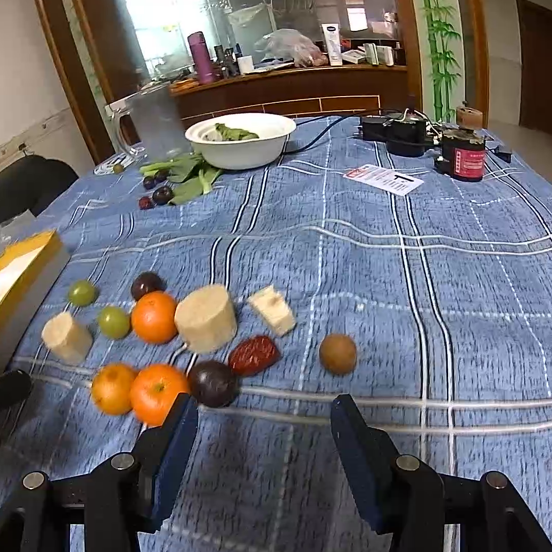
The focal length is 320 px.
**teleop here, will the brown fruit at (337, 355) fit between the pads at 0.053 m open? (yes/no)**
Yes.

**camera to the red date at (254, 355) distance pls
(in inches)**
Somewhere near 6.9 in.

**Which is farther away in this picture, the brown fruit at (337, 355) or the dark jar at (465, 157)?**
The dark jar is deeper.

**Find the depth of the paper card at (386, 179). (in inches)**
Around 12.5 in.

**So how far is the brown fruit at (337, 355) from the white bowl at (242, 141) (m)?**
Best guess: 0.291 m.

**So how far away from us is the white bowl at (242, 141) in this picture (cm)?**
33.2 cm or so.

